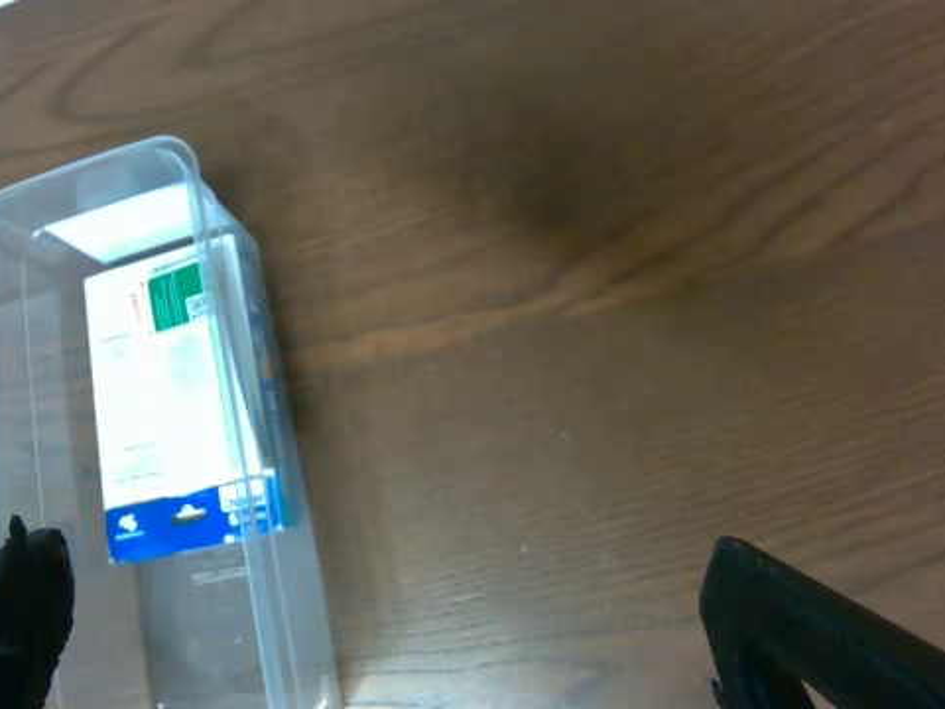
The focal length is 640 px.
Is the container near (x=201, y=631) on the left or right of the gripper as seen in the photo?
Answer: Left
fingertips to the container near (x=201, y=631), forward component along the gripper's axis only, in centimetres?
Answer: Approx. 19.0 centimetres
